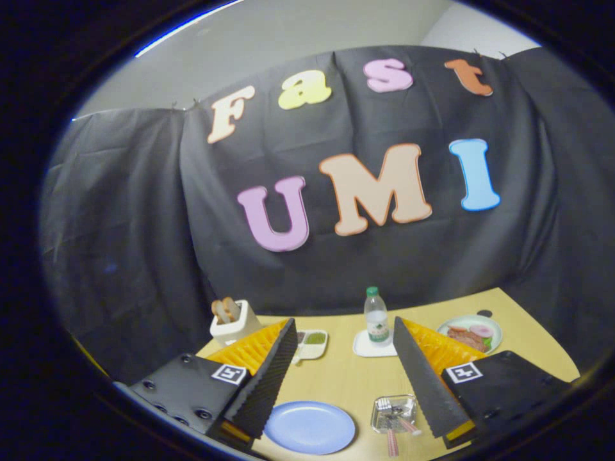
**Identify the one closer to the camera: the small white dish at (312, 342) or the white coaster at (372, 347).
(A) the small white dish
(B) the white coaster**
B

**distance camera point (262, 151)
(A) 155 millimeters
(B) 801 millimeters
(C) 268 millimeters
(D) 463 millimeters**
B

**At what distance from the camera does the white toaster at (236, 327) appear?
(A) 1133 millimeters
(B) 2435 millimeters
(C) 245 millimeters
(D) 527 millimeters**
D

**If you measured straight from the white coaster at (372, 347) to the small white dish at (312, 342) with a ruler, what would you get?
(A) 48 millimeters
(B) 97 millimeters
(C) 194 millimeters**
C

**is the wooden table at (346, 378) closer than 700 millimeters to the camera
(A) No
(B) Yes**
B

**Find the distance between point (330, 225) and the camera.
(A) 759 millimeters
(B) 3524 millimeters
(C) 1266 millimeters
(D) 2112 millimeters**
A

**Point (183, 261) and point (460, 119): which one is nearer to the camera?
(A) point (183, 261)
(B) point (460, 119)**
B

